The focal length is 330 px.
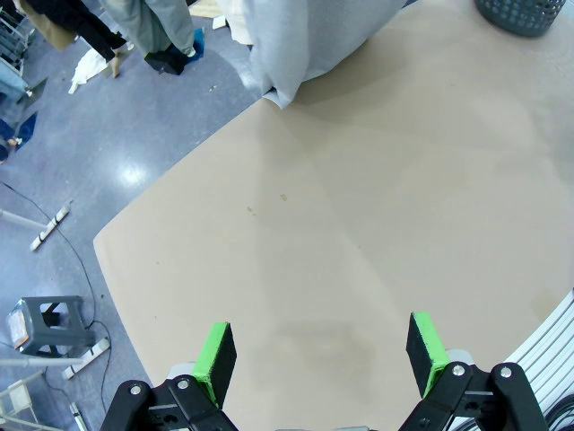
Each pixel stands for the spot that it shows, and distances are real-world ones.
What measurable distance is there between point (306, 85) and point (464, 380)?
1.795ft

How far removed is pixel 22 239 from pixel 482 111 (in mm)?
2800

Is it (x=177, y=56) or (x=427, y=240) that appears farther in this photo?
(x=177, y=56)

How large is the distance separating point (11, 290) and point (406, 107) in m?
2.84

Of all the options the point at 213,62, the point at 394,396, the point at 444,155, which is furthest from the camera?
the point at 213,62

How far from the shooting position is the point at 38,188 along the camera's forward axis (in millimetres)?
1990

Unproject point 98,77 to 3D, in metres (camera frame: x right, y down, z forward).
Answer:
(-1.482, -1.120, 2.102)

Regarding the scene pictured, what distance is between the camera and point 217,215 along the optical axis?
1.724ft

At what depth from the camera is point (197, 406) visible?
82 mm

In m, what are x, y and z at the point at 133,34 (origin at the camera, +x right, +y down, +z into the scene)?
(-0.953, -1.156, 1.647)

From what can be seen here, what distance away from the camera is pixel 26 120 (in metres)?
2.33

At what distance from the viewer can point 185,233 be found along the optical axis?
53.3 centimetres

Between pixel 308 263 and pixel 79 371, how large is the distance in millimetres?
1857

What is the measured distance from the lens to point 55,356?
140.6cm

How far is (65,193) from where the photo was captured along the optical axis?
1.87m

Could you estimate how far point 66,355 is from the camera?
1558 millimetres

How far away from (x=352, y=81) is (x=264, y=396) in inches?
21.01

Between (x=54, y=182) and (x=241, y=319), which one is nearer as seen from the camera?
(x=241, y=319)

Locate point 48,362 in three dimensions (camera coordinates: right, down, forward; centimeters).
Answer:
(-125.9, 76.3, 127.7)

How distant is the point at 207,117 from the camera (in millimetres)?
1689

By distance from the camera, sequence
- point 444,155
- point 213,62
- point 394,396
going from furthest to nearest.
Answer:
point 213,62
point 444,155
point 394,396

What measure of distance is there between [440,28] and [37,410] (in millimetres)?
2968

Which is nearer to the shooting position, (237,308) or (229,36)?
(237,308)
